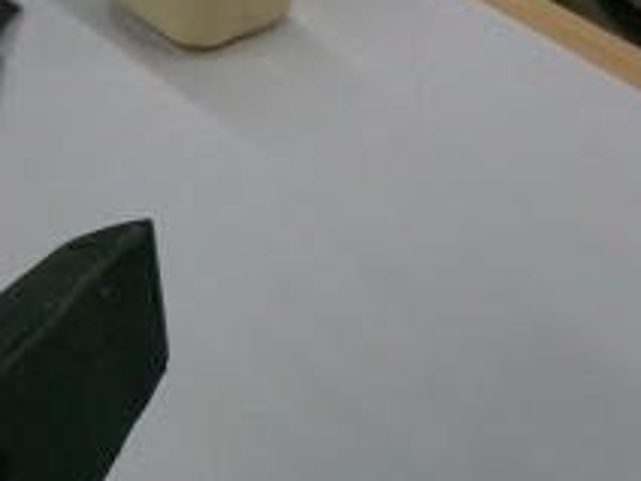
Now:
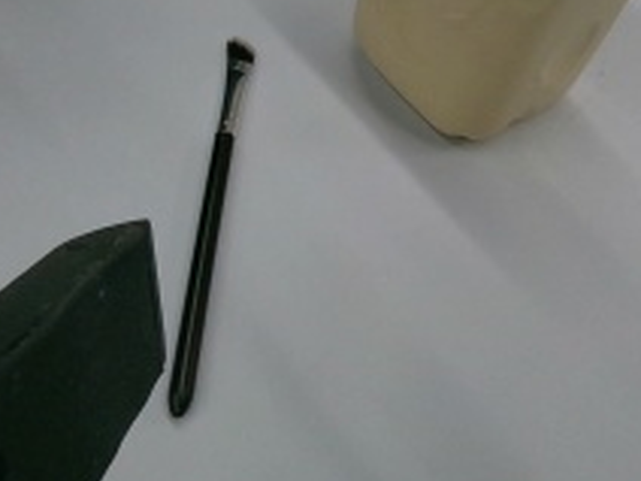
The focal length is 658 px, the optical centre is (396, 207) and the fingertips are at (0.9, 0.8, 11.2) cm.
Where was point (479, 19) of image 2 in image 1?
out of view
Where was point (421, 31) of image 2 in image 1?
out of view
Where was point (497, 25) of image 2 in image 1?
out of view
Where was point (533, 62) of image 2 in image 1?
out of view
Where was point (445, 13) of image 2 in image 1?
out of view
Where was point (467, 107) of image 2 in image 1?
[193, 19]
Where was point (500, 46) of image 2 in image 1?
out of view
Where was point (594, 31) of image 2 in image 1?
out of view
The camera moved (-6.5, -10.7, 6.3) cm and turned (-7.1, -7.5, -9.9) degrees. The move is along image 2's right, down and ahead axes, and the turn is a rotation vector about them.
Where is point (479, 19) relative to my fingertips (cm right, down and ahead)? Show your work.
Same point in image 1: out of view, so can't triangulate
Depth ≈ 21.8 cm
Right of the camera = (x − centre x) × depth / focal length = (479 − 396) × 21.8 / 658 = 2.7 cm
Down from the camera = (y − centre y) × depth / focal length = (19 − 207) × 21.8 / 658 = -6.2 cm
From the fingertips = (right, down, depth) − fingertips = (2.7, -6.2, 21.8) − (0.9, 0.8, 11.2) = (1.8, -7.0, 10.6) cm
Would the fingertips close on that exact spot? no
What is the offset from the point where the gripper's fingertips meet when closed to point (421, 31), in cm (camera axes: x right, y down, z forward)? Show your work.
Same point in image 1: out of view, so can't triangulate
Depth ≈ 24.1 cm
Right of the camera = (x − centre x) × depth / focal length = (421 − 396) × 24.1 / 658 = 0.9 cm
Down from the camera = (y − centre y) × depth / focal length = (31 − 207) × 24.1 / 658 = -6.4 cm
From the fingertips = (right, down, depth) − fingertips = (0.9, -6.4, 24.1) − (0.9, 0.8, 11.2) = (0.0, -7.2, 12.9) cm
Would the fingertips close on that exact spot? no
